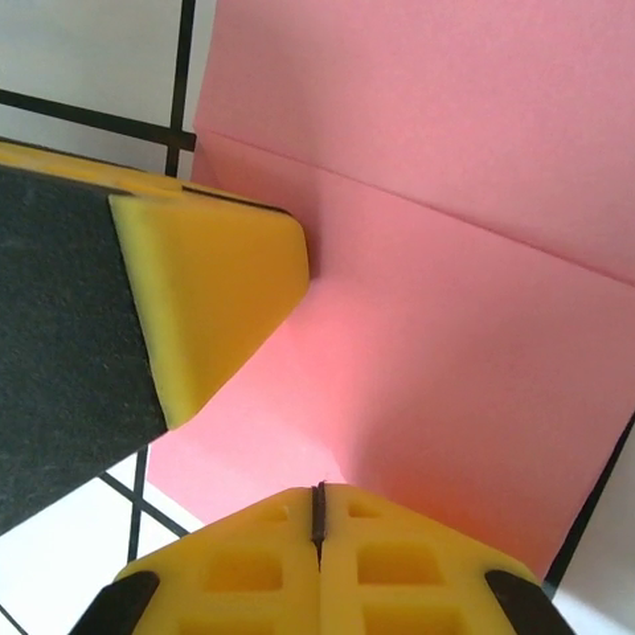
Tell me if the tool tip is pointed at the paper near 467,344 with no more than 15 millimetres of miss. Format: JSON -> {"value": false}
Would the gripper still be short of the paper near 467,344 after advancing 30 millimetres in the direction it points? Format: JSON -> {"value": false}
